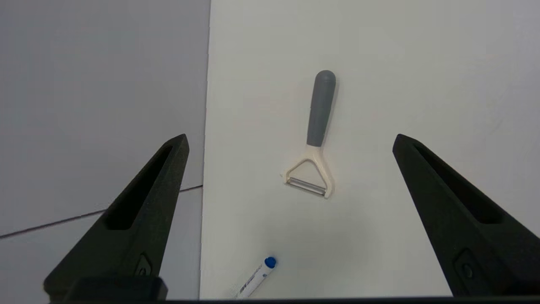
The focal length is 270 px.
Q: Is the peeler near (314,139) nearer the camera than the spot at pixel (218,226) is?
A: yes
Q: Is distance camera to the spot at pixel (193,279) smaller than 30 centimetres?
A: no
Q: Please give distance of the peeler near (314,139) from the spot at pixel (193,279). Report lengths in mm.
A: approx 320 millimetres
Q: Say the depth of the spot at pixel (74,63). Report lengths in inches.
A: Around 10.1 inches.
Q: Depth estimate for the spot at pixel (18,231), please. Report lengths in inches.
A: About 9.4 inches.
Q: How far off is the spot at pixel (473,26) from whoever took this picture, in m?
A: Close to 0.246 metres.
